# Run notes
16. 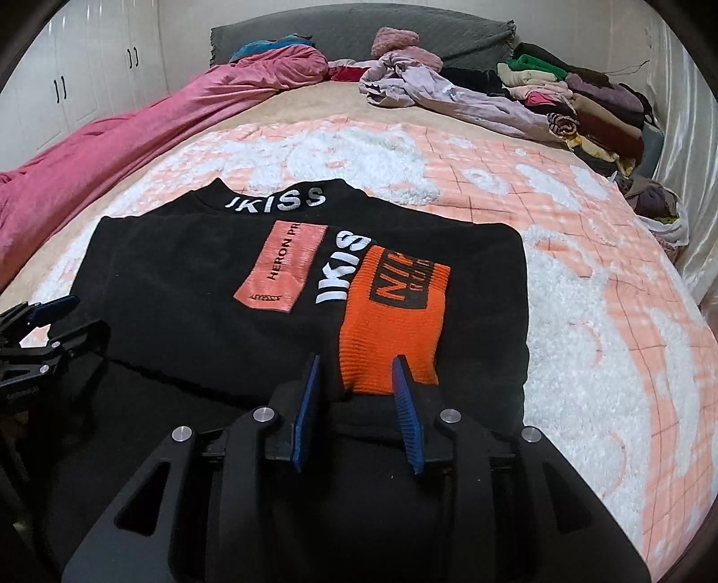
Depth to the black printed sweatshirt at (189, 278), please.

153 millimetres

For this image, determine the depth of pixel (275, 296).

152 millimetres

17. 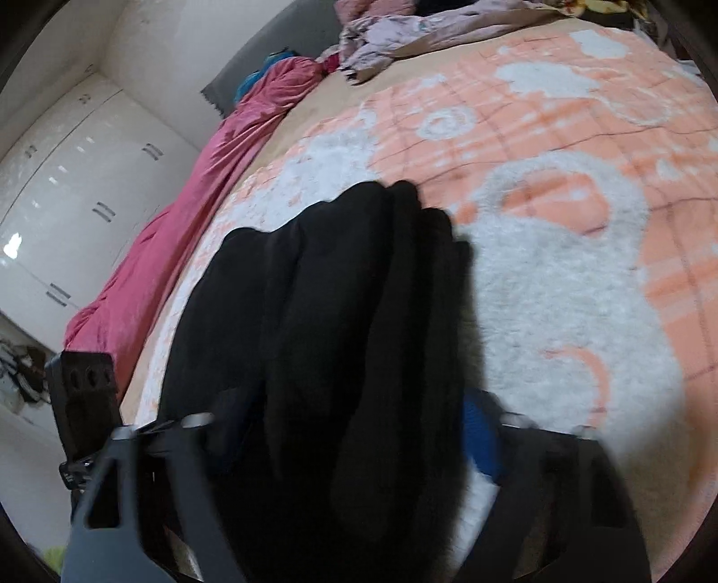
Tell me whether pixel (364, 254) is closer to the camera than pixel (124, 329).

yes

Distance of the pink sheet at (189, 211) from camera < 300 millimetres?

no

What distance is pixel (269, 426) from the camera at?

89 millimetres

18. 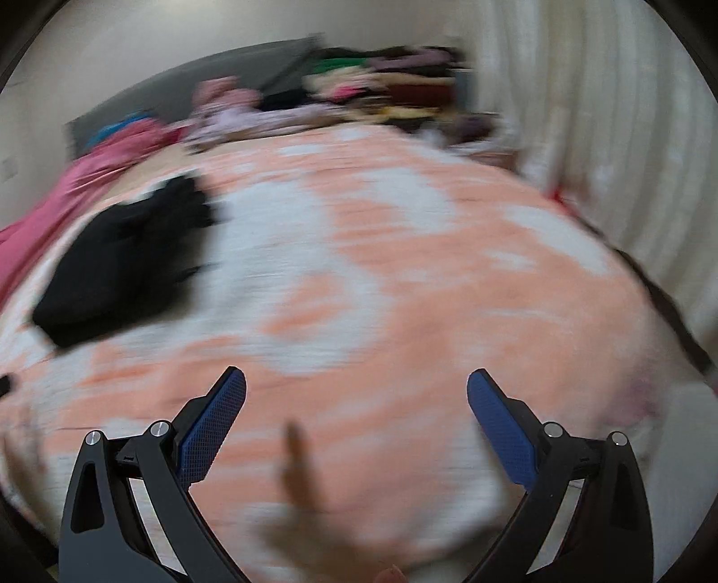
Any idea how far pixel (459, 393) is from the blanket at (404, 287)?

81 millimetres

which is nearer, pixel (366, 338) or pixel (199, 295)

pixel (366, 338)

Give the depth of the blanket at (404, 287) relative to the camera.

185 millimetres

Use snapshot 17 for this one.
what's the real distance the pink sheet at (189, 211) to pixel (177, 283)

216 millimetres

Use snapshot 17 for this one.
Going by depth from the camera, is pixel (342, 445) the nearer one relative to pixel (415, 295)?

yes

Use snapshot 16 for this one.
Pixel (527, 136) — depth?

504 millimetres

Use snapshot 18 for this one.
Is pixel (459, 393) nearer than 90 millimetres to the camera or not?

no

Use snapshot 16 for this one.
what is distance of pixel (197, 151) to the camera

414 millimetres

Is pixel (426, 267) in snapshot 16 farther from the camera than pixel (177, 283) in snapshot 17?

no

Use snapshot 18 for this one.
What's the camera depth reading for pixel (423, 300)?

176 millimetres

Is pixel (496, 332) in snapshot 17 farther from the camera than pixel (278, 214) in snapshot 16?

no

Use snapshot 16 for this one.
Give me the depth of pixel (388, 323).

131 millimetres

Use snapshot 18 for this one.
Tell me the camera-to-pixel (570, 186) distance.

1030 millimetres

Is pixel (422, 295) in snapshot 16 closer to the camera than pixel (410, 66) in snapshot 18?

yes

